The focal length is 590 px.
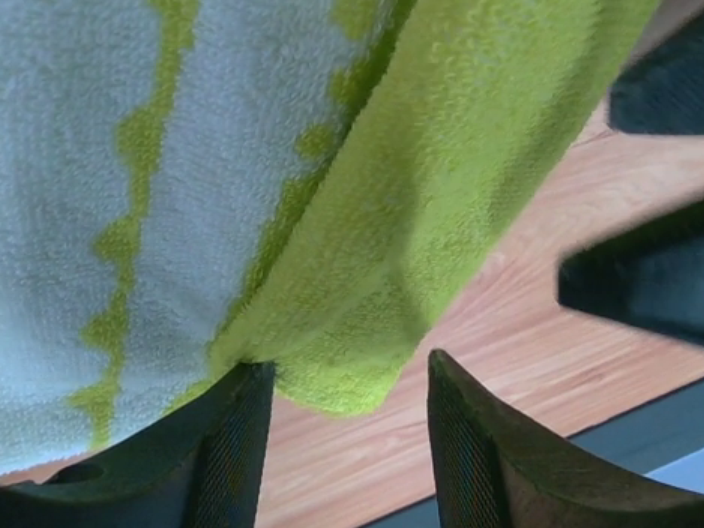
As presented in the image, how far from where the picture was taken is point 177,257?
110mm

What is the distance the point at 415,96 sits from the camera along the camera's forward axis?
0.095 meters

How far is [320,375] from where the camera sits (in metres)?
0.146

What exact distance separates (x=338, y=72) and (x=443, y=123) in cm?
1.9

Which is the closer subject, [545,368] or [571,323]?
[571,323]

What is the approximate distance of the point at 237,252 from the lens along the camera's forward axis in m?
0.114

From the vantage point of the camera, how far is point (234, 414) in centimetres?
10.1

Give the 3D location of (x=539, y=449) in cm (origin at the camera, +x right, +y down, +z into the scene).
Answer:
(2.8, 2.7, 8.5)

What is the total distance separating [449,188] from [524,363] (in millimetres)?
126

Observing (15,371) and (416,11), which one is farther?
(15,371)

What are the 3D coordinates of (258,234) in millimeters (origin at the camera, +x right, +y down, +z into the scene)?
(-18, -6, 112)

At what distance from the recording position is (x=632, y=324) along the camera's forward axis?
9.0 centimetres

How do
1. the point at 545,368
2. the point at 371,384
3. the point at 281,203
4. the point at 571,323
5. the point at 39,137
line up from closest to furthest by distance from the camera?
the point at 39,137
the point at 281,203
the point at 371,384
the point at 571,323
the point at 545,368

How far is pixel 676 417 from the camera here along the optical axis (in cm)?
32.1

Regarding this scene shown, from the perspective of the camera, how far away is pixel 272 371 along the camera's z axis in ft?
0.453

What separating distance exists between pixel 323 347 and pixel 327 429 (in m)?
0.074

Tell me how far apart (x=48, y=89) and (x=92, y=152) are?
0.038 feet
